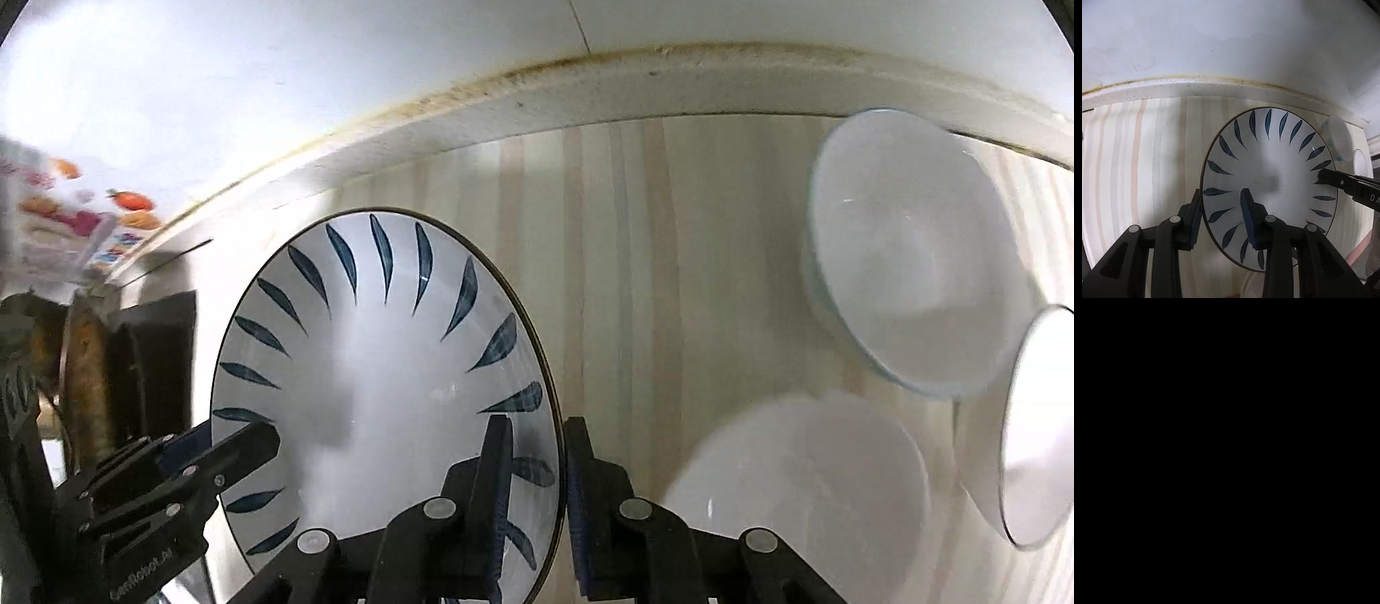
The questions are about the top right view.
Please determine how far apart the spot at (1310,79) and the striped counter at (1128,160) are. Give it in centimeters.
42.5 centimeters
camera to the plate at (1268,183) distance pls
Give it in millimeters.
190 millimeters
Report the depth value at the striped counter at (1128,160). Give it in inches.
8.3 inches
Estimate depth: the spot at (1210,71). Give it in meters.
0.257 meters
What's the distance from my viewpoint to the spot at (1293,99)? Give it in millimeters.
324 millimeters
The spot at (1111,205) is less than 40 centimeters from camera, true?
yes
